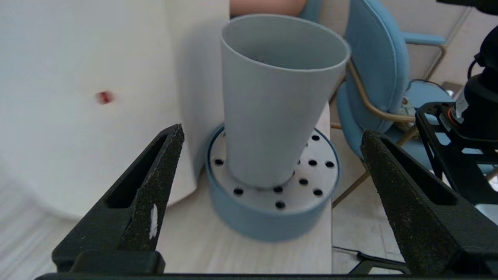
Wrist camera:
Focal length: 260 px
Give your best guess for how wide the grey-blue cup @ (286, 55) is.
approx. 6.4 cm
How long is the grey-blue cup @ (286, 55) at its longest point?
approx. 12.4 cm
